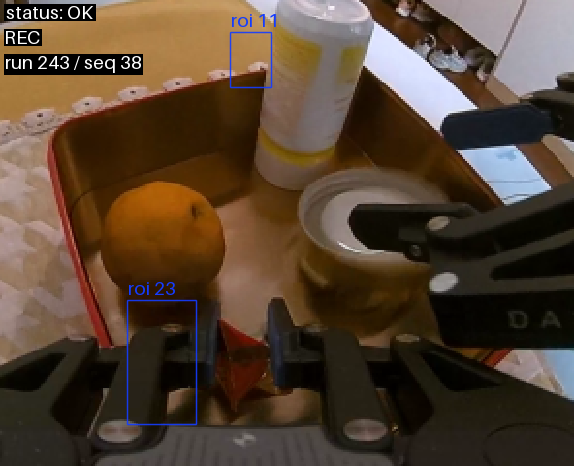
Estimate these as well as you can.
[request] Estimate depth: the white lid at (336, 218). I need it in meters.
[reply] Its depth is about 0.188 m.
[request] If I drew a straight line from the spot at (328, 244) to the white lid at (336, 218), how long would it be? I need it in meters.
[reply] Just about 0.016 m.
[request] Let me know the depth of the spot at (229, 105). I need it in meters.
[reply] It's 0.221 m away.
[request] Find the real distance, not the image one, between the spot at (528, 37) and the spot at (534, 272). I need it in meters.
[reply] The distance is about 1.965 m.
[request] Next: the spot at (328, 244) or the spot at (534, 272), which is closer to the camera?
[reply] the spot at (534, 272)
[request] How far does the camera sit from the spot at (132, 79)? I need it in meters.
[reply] That's 0.289 m.
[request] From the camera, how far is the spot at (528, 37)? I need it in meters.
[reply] Approximately 1.510 m.
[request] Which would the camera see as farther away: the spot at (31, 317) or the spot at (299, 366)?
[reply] The spot at (31, 317) is further.
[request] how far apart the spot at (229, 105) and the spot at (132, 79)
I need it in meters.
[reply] Approximately 0.120 m.
